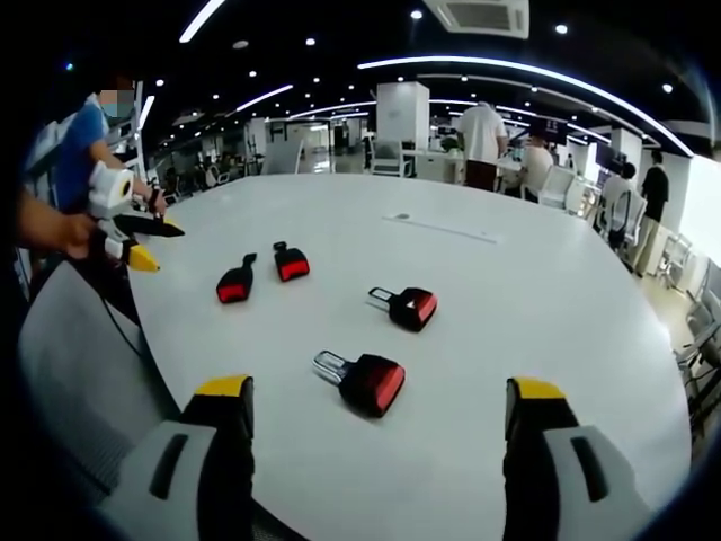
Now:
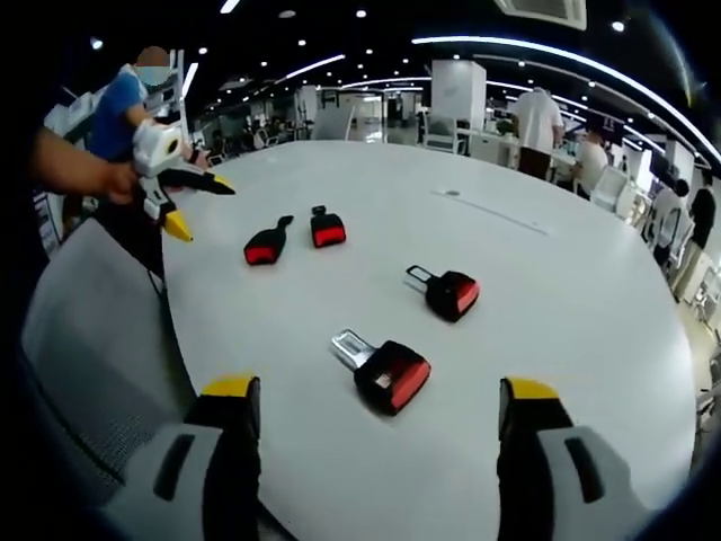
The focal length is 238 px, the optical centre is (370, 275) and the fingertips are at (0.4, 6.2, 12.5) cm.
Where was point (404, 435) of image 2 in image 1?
[388, 436]
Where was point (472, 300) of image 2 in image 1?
[431, 310]
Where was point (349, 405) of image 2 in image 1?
[335, 414]
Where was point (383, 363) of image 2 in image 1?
[363, 374]
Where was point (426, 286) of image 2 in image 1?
[388, 305]
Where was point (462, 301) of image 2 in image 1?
[422, 312]
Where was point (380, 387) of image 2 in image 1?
[364, 394]
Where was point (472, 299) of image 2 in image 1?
[431, 309]
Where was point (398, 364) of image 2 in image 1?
[376, 372]
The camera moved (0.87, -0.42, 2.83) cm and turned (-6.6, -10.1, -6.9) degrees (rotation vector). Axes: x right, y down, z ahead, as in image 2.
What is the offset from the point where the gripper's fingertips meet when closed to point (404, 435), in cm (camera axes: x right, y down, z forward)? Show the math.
In image 1: (388, 436)
Lens distortion: large, but it has little effect on this depth
Corrected for the turn = (388, 436) rotated by (6.6, 10.1, 6.9) degrees = (411, 405)
Shift in y = 405 - 435 = -30 px
Pixels from centre = 405 - 275 = 130 px
Depth = (focal length × move down - pixels from centre × move ahead) / shift = (238 × (-0.42) - 130 × 2.83) / (-30) = (-99.96 - 367.9) / (-30) = -467.86 / (-30) = 15.6 cm
Right of the camera ≈ 2.7 cm
Down from the camera ≈ 12.6 cm
From the fingertips = (right, down, depth) - fingertips = (2.7, 12.6, 15.6) - (0.4, 6.2, 12.5) = (2.3, 6.4, 3.1) cm
If I closed now, would that point be between the fingertips? no
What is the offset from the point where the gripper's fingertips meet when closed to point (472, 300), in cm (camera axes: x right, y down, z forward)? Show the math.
In image 1: (431, 310)
Lens distortion: small
Corrected for the turn = (431, 310) rotated by (6.6, 10.1, 6.9) degrees = (474, 294)
Shift in y = 294 - 300 = -6 px, too small to triangulate
Depth by eye ≈ 23.7 cm
Right of the camera ≈ 10.9 cm
Down from the camera ≈ 2.6 cm
From the fingertips = (right, down, depth) - fingertips = (10.9, 2.6, 23.7) - (0.4, 6.2, 12.5) = (10.5, -3.6, 11.2) cm
If I closed now, would that point be between the fingertips? no
